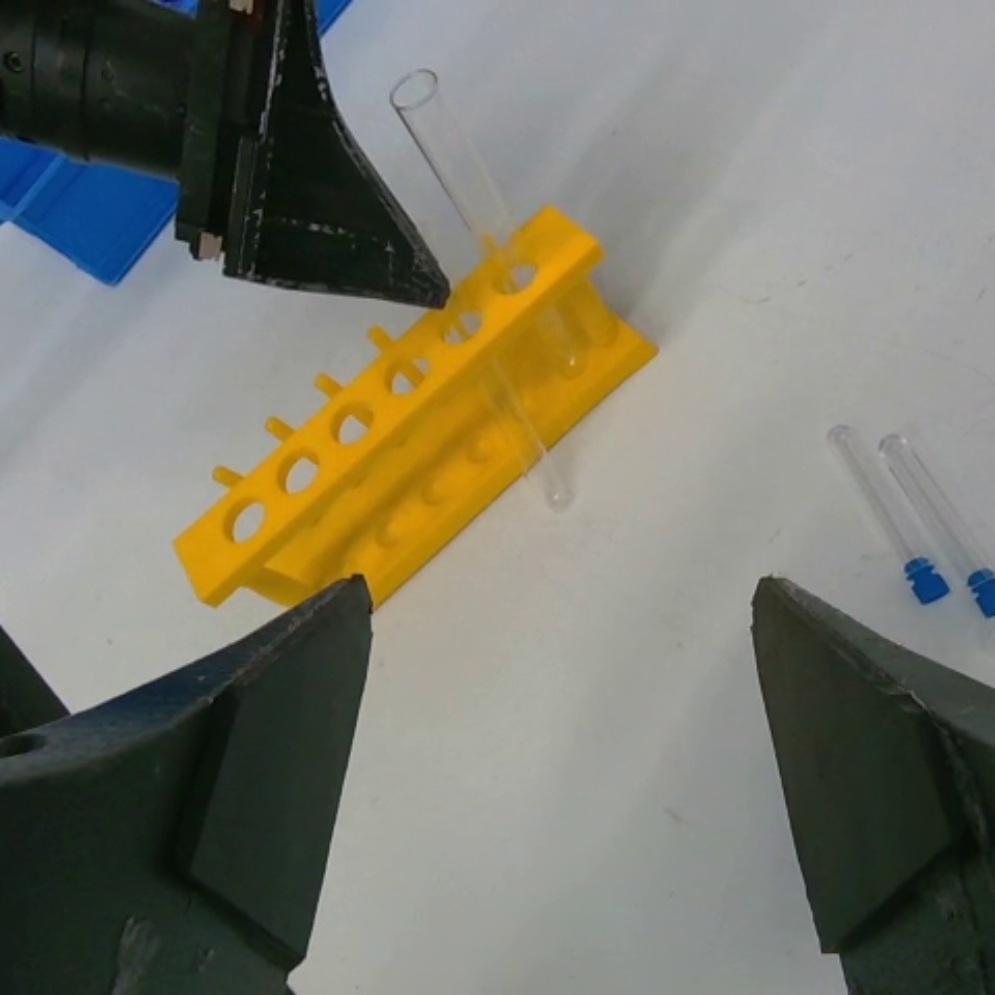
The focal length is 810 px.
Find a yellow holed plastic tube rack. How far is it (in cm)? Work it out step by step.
Position in the image: (338, 481)
Opposite edges: (242, 586), (592, 268)
Span in the image = √((592 - 242)² + (586 - 268)²) = 473 px
Physical span ≈ 21.7 cm
Depth = focal length · physical span / span in the image = 810 · 21.7 / 473 = 37.2 cm
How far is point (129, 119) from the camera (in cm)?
27.0
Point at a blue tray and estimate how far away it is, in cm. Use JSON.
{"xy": [98, 216], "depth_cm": 56.4}
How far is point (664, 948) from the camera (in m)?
0.32
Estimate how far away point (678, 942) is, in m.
0.32
